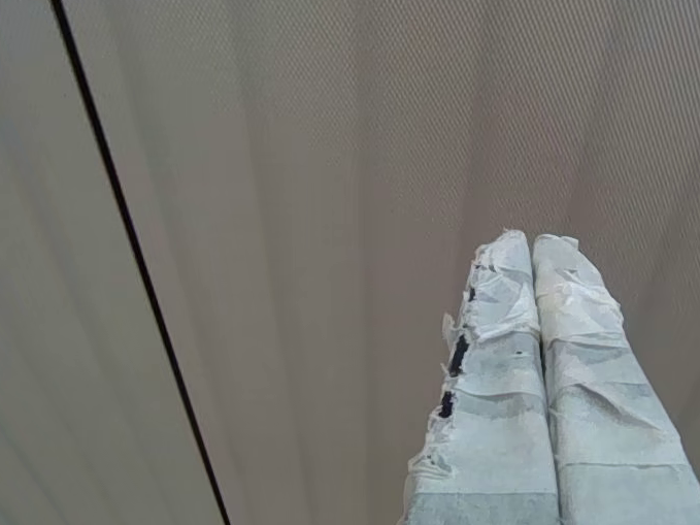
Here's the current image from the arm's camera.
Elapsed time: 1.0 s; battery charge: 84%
Q1. Estimate depth: the point seen at (x=432, y=105).
A1. 10.4 inches

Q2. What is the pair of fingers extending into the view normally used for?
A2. Gripping and holding objects.

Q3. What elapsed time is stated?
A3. 1.0 s

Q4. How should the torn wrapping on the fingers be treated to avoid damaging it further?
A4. Avoid snagging its frayed edges.

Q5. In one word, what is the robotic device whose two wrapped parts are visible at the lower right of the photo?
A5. Gripper

